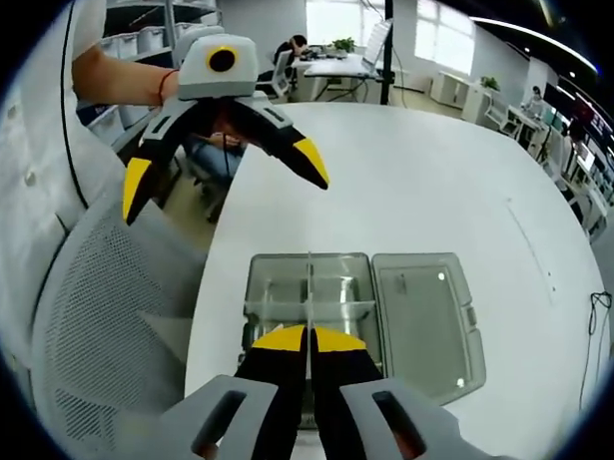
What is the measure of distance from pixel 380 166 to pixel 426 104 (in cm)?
399.5

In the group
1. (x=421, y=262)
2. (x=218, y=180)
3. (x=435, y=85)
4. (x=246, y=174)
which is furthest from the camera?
(x=435, y=85)

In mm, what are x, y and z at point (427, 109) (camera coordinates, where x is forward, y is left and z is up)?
(2729, -2038, 2063)

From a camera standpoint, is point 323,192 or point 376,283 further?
point 323,192

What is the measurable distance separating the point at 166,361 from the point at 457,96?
511.0 cm

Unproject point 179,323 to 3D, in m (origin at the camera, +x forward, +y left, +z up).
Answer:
(0.204, 0.156, -0.113)

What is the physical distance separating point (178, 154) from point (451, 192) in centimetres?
112.1

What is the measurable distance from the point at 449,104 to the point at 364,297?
4875mm

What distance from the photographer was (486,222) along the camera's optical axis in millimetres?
272

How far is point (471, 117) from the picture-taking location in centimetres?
228.4

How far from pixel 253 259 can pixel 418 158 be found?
0.394 metres

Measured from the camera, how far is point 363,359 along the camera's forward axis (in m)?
0.071

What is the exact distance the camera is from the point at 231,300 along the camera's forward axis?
21.9 cm

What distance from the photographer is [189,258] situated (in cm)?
24.1

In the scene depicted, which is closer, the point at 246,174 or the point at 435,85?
the point at 246,174

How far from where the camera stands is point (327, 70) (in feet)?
1.998

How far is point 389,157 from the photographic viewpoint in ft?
1.273

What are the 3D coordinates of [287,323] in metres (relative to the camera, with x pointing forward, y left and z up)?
(0.200, 0.021, -0.095)

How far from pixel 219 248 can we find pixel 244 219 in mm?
58

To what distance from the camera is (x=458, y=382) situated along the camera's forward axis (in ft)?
0.400

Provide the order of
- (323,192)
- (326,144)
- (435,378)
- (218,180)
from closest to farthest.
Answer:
(435,378) → (323,192) → (326,144) → (218,180)

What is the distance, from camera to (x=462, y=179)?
0.346m

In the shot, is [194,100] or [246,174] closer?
[194,100]
